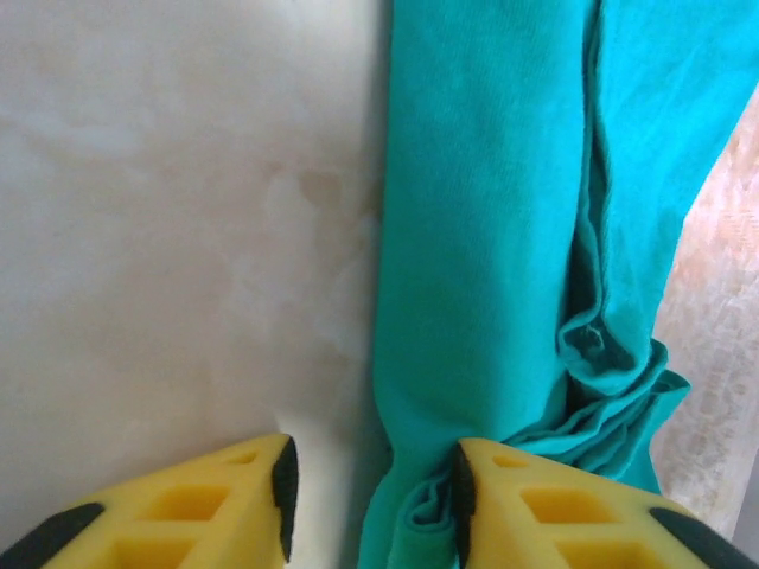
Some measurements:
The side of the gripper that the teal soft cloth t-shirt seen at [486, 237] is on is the right.
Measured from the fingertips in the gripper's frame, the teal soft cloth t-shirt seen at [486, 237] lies 23 mm right, 38 mm up and 24 mm forward.
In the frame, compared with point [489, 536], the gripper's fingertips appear higher.
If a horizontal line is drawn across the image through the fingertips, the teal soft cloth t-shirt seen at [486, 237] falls above it.
